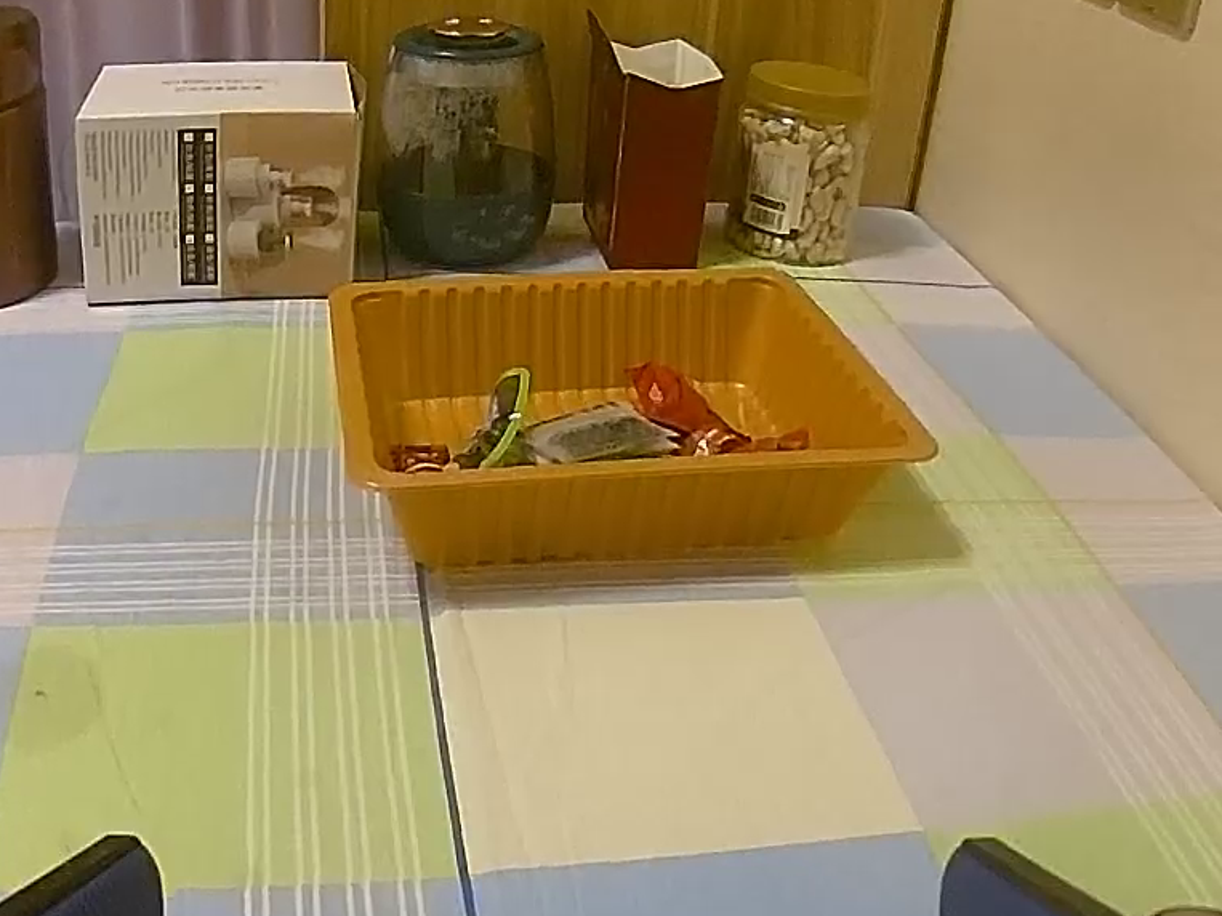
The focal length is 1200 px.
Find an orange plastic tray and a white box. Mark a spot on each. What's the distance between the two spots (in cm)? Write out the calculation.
Orange plastic tray: at (420, 349), depth ~ 66.7 cm
White box: at (215, 175), depth ~ 71.8 cm
Gap in the image plane ~ 19.0 cm
Depth gap = 71.8 - 66.7 = 5.1 cm
Straight-line distance = sqrt(gap in the image plane**2 + depth gap**2) = sqrt(19.0**2 + 5.1**2) = 19.7 cm
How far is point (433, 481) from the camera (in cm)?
49.5
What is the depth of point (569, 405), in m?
0.683
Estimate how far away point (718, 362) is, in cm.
70.8
